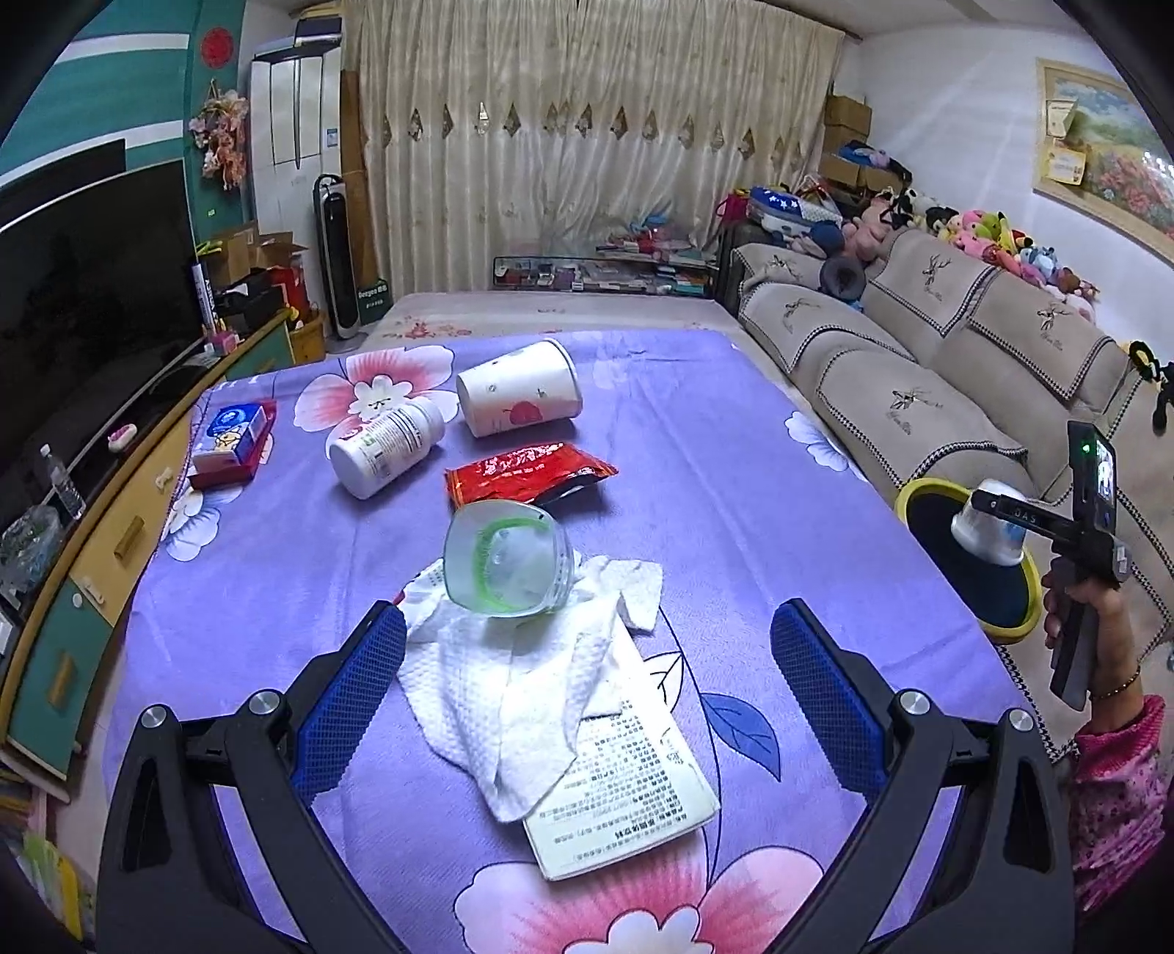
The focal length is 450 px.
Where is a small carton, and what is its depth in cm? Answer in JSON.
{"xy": [230, 439], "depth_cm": 29.8}
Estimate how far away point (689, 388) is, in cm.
43.2
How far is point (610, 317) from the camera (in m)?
2.04
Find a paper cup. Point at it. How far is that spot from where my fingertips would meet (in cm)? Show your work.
Where the fingertips would meet: pixel (581, 601), depth: about 13.1 cm
Paper cup: pixel (527, 385), depth: about 33.6 cm
Forward = object depth - fingertip depth = 33.6 - 13.1 = 20.5 cm
Right of the fingertips: about -4.1 cm
Down from the fingertips: about -10.9 cm
Total distance = sqrt(forward^2 + right^2 + down^2) = sqrt(20.5^2 + (-4.1)^2 + (-10.9)^2) = 23.6 cm
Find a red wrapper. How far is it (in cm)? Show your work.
Pixel: (544, 472)
Opposite edges: (451, 498), (595, 458)
Apparent span = sqrt((595 - 451)^2 + (498 - 458)^2) = 149 px
Real span: about 10.3 cm
Depth = focal length * real span / apparent span = 450 * 10.3 / 149 = 31.1 cm
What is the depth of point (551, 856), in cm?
12.5
